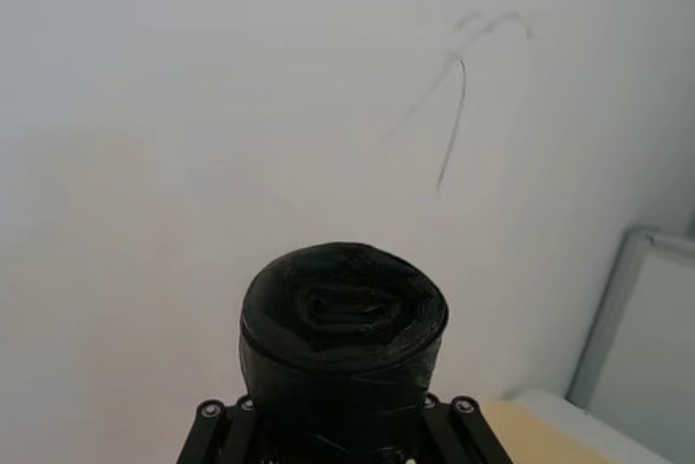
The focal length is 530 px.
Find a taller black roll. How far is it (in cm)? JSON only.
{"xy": [345, 321], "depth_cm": 13.1}
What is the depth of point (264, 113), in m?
0.346
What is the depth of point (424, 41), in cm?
39.9
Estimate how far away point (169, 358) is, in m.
0.374
